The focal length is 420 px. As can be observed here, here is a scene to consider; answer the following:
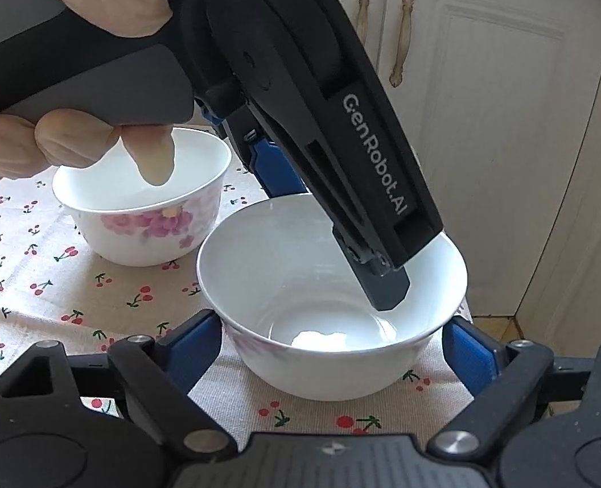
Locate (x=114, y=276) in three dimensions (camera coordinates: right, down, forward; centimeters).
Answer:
(-11.1, 2.0, 23.5)

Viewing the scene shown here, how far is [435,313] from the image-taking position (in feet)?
0.477

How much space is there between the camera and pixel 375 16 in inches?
20.77

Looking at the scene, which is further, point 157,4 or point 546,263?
point 546,263

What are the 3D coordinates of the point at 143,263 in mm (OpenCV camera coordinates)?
(-90, 12, 231)

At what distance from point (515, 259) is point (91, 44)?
0.815m

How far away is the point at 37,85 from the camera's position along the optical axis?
9.6cm

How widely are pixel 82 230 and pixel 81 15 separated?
152 millimetres

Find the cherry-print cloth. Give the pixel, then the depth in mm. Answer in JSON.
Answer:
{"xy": [6, 286], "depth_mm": 219}

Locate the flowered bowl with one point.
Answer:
(142, 206)

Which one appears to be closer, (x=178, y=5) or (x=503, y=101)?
(x=178, y=5)

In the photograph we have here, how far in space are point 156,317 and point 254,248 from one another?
0.073 meters

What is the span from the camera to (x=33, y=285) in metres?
0.223

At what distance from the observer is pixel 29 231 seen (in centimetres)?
26.7

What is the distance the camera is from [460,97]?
0.582 metres

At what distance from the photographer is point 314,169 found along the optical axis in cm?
12.5

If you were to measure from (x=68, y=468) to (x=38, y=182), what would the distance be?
357mm

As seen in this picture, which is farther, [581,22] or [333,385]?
[581,22]

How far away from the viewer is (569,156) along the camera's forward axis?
24.23 inches
